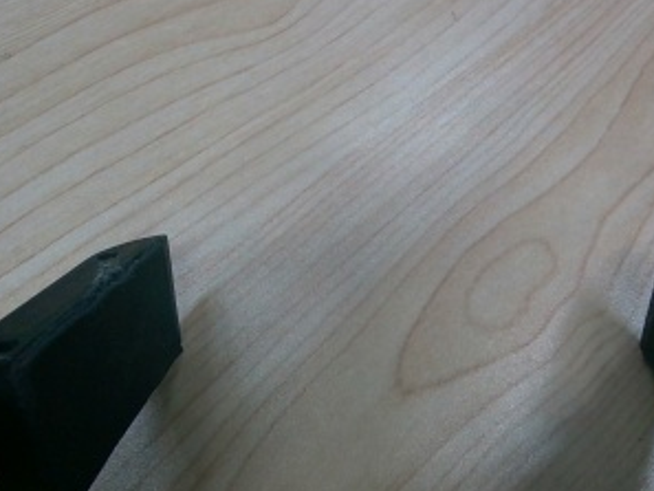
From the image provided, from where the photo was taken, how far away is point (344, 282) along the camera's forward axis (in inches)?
4.01

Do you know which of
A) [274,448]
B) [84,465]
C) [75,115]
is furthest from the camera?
[75,115]

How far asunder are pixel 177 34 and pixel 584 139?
11.2 centimetres

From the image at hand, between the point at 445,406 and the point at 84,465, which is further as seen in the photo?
the point at 445,406

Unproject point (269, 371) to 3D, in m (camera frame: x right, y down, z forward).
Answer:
(-0.011, 0.025, 0.096)

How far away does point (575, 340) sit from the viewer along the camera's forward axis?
9.3 centimetres

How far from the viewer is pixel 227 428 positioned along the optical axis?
0.092m

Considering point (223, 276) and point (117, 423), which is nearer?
point (117, 423)

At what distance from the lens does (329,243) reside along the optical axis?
10.6 cm

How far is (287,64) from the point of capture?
0.419ft

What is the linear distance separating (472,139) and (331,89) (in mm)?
38

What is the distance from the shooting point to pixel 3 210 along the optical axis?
115 mm

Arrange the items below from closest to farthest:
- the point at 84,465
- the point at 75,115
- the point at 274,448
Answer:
the point at 84,465, the point at 274,448, the point at 75,115

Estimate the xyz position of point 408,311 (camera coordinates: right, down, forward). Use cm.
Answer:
(1.7, 1.4, 9.8)

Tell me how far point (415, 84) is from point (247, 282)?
2.61 inches

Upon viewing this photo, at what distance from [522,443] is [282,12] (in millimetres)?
124

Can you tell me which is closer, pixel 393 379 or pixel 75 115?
pixel 393 379

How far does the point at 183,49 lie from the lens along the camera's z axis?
0.433 ft

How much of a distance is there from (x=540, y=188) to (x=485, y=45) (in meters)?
0.046

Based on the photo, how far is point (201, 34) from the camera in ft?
0.439

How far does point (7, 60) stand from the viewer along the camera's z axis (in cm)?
13.4

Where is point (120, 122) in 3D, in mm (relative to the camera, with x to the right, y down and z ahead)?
(-51, -31, 124)

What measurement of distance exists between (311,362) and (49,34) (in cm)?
11.8
